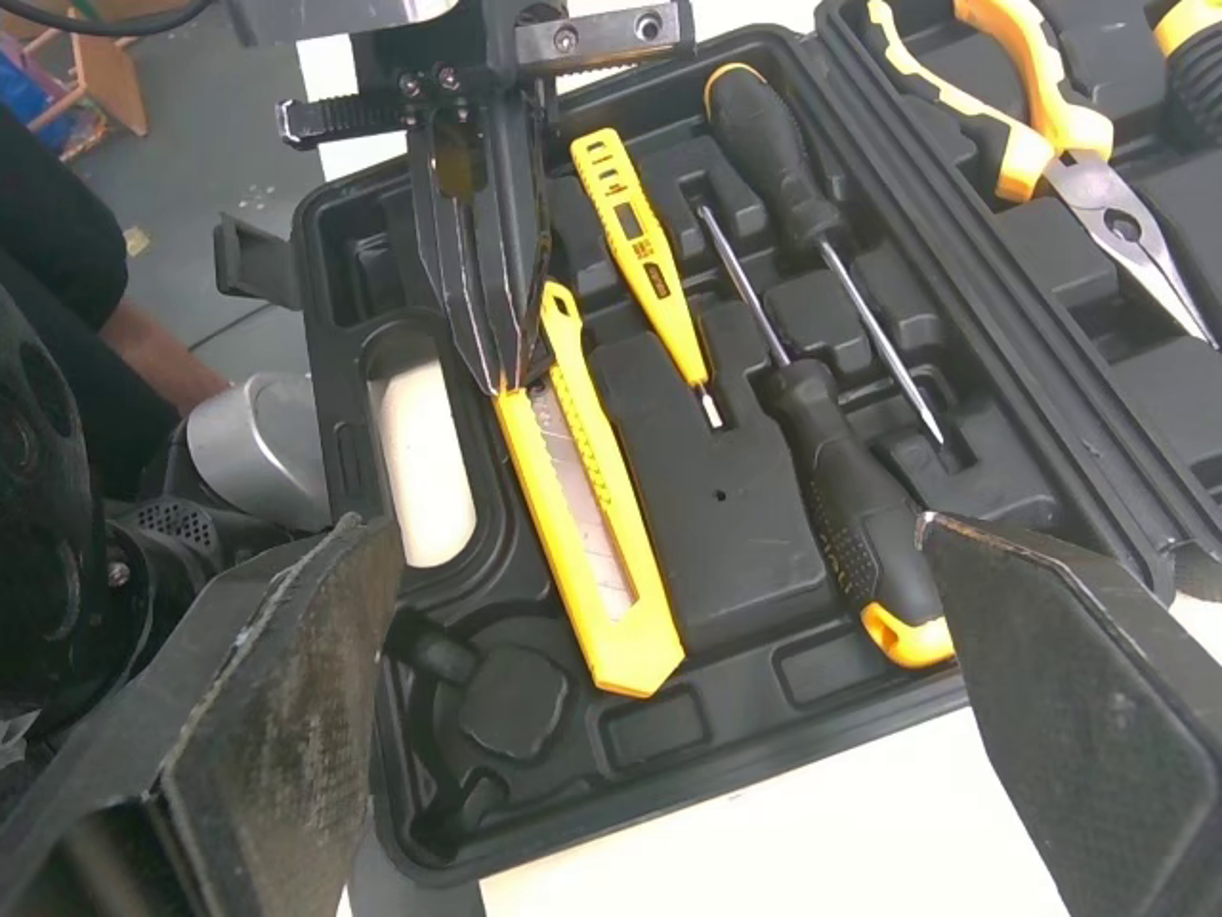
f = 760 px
breadth of the yellow tester at pixel (642,249): 1.6 cm.
less depth (the yellow tester at pixel (642,249) vs the yellow utility knife at pixel (583,556)): The yellow utility knife.
